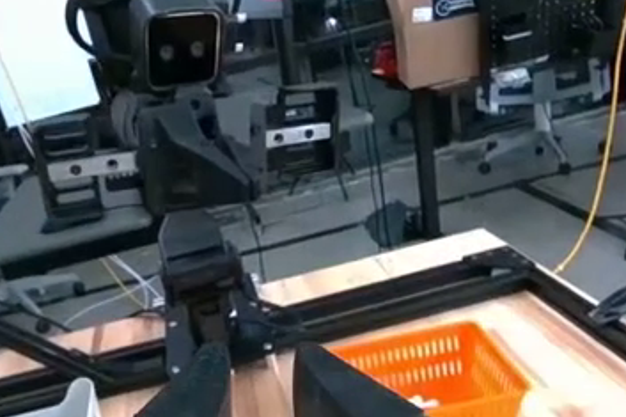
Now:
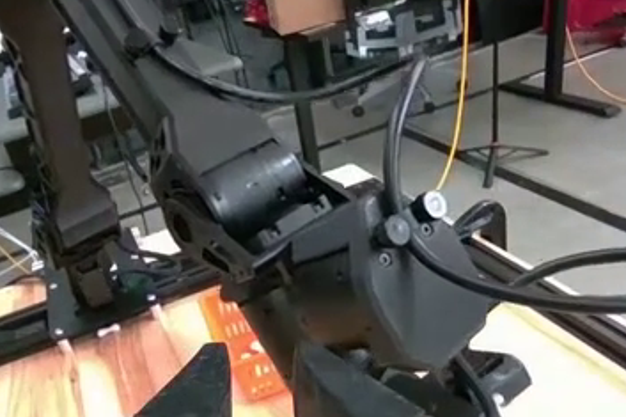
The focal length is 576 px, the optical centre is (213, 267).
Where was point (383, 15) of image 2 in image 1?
[522, 71]
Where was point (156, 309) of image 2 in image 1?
[271, 358]
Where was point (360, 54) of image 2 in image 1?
[491, 109]
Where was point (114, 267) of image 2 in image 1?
[233, 313]
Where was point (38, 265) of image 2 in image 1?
[159, 301]
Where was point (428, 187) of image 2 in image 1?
[559, 254]
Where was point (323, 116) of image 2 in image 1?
[446, 170]
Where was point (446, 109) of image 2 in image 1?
[584, 171]
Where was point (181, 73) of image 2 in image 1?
moved
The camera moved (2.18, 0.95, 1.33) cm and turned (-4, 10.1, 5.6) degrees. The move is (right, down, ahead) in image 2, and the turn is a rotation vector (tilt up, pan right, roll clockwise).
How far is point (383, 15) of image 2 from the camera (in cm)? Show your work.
Match in image 1: (522, 71)
Lens distortion: small
With the camera's turn undone = (522, 71) rotated by (4, -10.1, -5.6) degrees = (387, 17)
Disparity in x = 387 - 383 = 4 px, too small to triangulate
Estimated depth ≈ 217.8 cm
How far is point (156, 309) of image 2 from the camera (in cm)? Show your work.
Match in image 1: (271, 358)
Lens distortion: small
With the camera's turn undone = (271, 358) rotated by (4, -10.1, -5.6) degrees = (176, 316)
Disparity in x = 176 - 156 = 20 px
Pixels from centre = 176 - 213 = -37 px
Depth = (focal length · move right - pixels from centre · move ahead) / disparity = (576 · 2.18 - (-37) · 1.33) / 20 = (1255.68 - (-49.21)) / 20 = 1304.89 / 20 = 65.2 cm
